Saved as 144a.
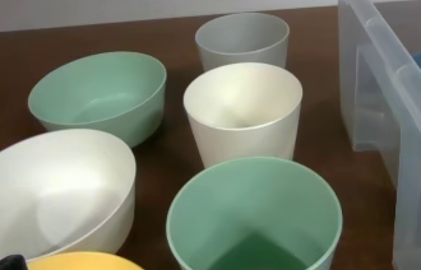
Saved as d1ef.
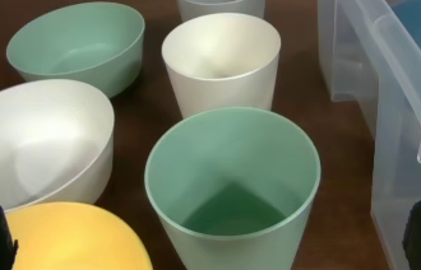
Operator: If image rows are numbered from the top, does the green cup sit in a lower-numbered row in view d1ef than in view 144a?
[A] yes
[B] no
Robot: [A]
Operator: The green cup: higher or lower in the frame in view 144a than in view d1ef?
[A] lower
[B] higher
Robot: [A]
